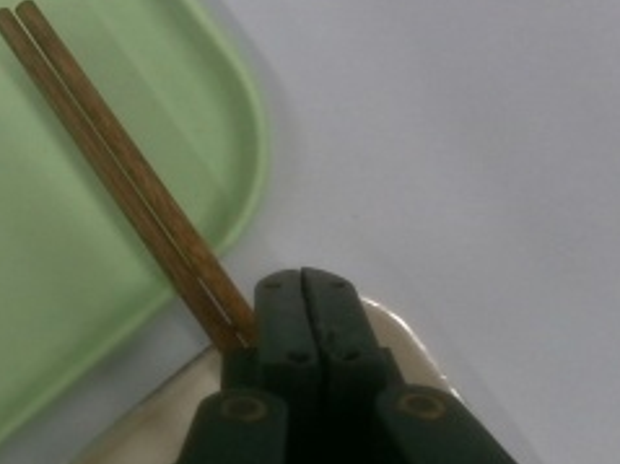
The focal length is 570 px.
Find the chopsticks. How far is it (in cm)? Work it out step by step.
Position in the image: (118, 162)
Edge pixels: (105, 188), (146, 160)
Apparent span = sqrt((146 - 105)^2 + (188 - 160)^2) = 50 px
True span: about 1.3 cm
Distance = focal length * true span / apparent span = 570 * 1.3 / 50 = 14.8 cm
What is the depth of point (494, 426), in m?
0.178
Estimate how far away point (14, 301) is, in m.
0.149
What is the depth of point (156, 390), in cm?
15.1
